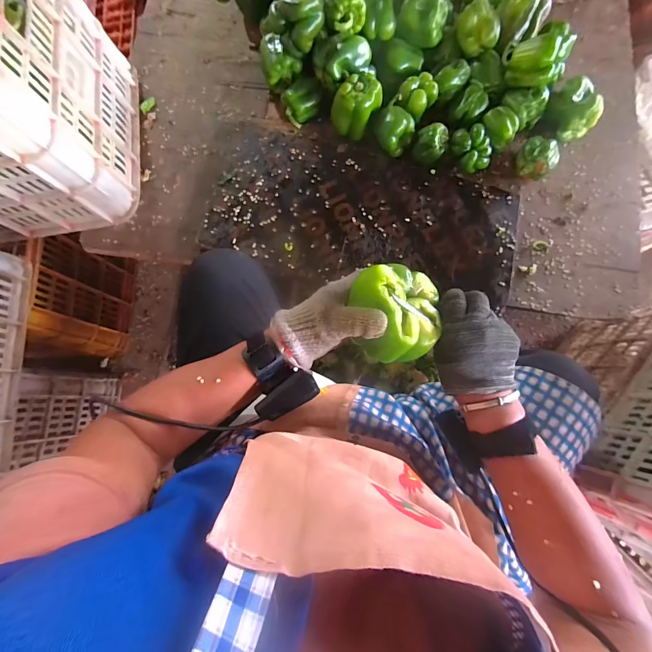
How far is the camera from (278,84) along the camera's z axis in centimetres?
61.9

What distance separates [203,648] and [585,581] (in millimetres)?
317

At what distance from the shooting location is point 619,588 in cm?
27.9

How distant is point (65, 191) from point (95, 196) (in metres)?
0.038

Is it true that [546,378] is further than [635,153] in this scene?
No

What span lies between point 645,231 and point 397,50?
1.908ft

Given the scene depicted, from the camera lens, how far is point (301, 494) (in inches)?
7.87

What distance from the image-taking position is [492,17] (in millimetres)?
566

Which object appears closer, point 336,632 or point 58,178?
point 336,632

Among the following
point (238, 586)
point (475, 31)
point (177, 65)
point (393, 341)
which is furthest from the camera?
point (177, 65)

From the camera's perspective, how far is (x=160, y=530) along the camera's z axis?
0.178 metres

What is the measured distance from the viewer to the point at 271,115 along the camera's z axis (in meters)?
0.652

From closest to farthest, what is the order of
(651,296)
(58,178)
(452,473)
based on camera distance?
(452,473) < (58,178) < (651,296)

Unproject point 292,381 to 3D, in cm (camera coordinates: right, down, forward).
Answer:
(-3.8, 6.2, 37.1)

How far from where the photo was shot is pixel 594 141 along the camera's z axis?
0.631m

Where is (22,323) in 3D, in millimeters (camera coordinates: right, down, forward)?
(-531, -4, 582)

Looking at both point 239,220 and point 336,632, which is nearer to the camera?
point 336,632

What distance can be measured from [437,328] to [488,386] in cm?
7.8

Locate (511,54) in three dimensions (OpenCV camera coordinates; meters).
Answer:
(0.315, -0.462, 0.567)

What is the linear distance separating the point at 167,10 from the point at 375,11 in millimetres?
443

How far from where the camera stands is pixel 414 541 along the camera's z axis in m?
0.169

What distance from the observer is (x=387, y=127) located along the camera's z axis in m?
0.581

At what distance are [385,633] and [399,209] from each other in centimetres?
56.3
